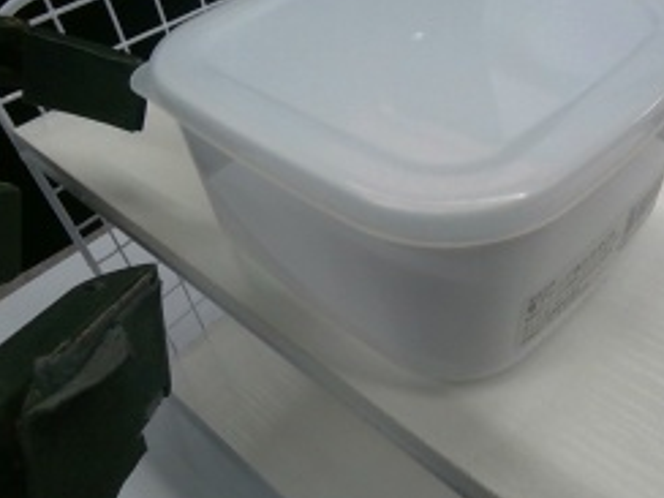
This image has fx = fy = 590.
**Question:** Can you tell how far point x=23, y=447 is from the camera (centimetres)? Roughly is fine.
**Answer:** Depth: 6 cm.

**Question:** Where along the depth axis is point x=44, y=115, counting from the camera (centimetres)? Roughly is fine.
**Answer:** Around 29 cm.

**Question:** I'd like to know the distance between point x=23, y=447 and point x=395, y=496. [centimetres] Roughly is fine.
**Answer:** Looks like 29 cm.

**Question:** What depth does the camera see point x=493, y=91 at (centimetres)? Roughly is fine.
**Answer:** Looks like 13 cm.

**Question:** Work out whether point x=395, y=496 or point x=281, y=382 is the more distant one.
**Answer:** The more distant is point x=281, y=382.

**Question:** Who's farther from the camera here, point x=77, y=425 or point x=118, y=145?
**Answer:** I think point x=118, y=145.

